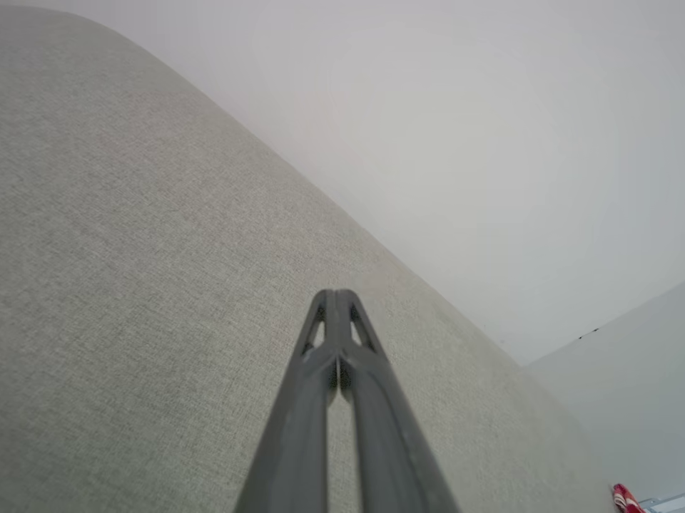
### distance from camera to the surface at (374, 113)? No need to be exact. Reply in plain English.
About 578 millimetres from the camera.

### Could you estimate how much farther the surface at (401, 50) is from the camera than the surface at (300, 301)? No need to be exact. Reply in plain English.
It's 239 millimetres deeper.

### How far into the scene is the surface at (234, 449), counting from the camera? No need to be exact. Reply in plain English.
Approximately 183 millimetres.

